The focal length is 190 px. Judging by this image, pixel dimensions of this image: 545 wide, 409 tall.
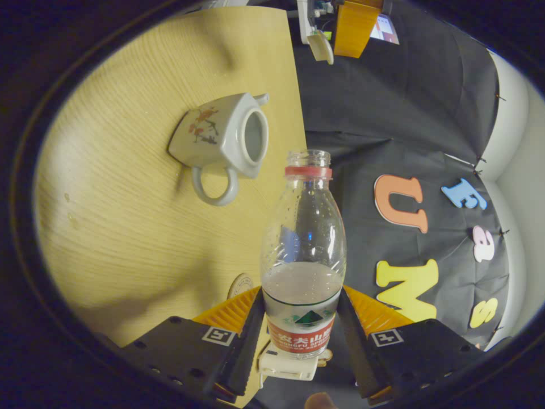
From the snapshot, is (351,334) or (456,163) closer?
(351,334)

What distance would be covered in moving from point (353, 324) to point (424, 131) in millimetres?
1311

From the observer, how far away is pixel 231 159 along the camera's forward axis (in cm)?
9.7

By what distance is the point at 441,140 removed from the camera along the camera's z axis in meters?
0.77

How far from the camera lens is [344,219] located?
691mm

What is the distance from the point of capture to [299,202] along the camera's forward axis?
0.328 feet

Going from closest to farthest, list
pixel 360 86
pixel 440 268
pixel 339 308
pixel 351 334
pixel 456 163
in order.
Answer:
pixel 351 334, pixel 339 308, pixel 440 268, pixel 360 86, pixel 456 163

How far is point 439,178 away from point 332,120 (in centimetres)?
79.6

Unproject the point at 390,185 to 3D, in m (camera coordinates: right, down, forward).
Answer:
(0.576, -0.112, 0.752)

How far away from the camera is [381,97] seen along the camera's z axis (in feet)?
2.32

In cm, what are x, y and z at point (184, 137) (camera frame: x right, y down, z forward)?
(-5.7, -4.7, 9.7)

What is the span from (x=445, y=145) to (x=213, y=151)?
148.1 cm

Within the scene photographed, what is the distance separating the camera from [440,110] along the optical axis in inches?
22.84

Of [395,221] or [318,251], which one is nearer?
[318,251]

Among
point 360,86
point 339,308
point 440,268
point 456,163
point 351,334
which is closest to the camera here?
point 351,334

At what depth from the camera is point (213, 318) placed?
0.279ft

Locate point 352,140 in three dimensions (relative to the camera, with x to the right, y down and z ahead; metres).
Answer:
(0.478, -0.459, 0.987)

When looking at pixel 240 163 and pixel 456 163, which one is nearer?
pixel 240 163

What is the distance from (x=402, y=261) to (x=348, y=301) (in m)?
0.66

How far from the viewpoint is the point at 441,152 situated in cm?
84.6

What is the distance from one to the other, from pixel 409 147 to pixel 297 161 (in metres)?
1.25

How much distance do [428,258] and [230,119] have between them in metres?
0.86

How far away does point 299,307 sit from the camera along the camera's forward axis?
0.10 meters
